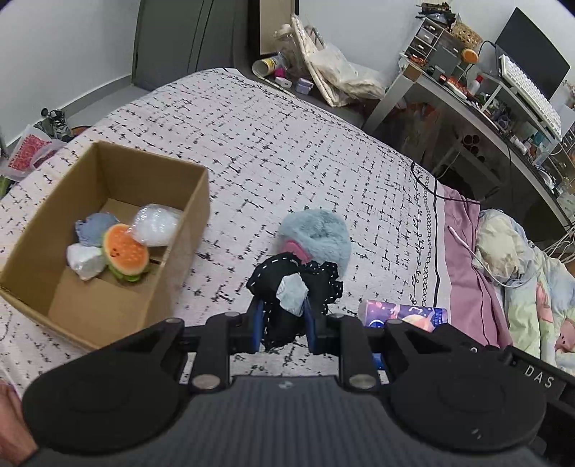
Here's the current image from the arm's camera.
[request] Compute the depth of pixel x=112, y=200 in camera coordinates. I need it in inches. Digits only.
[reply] 12.2
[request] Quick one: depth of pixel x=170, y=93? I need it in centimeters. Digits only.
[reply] 49.2
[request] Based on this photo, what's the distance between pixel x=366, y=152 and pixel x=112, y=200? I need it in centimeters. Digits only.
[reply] 51.4
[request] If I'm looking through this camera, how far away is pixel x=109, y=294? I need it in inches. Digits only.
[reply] 9.6
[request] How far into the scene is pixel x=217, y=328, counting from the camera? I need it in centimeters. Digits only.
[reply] 9.0
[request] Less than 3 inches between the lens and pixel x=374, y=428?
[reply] yep
